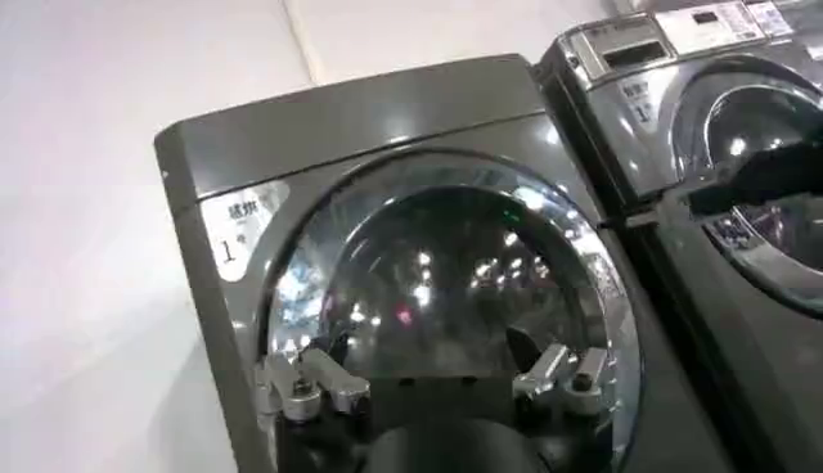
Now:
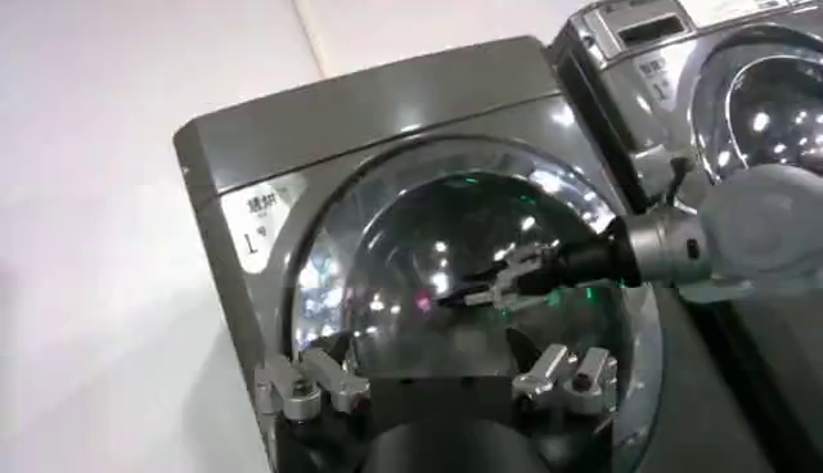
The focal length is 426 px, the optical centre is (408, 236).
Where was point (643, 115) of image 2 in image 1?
[626, 136]
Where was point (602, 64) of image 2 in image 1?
[587, 85]
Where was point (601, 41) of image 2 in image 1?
[586, 63]
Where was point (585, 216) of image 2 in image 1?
[567, 234]
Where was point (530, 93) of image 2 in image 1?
[516, 110]
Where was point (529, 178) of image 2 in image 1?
[512, 194]
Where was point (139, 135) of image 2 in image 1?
[122, 134]
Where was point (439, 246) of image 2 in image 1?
[422, 257]
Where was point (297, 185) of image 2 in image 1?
[280, 193]
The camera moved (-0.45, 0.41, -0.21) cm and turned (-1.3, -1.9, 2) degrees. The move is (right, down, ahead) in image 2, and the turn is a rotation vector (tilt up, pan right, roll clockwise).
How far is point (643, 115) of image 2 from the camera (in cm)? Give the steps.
Same point in image 1: (626, 136)
Lens distortion: small
Without the rotation = (626, 136) rotated by (1.3, 1.9, -2) degrees = (642, 116)
Parallax in x = 642 - 643 = -1 px, too small to triangulate
Estimated depth: about 77.1 cm
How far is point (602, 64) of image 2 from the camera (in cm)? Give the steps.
Same point in image 1: (587, 85)
Lens distortion: small
Without the rotation = (587, 85) rotated by (1.3, 1.9, -2) degrees = (600, 65)
Parallax in x = 600 - 602 = -2 px, too small to triangulate
Estimated depth: about 78.7 cm
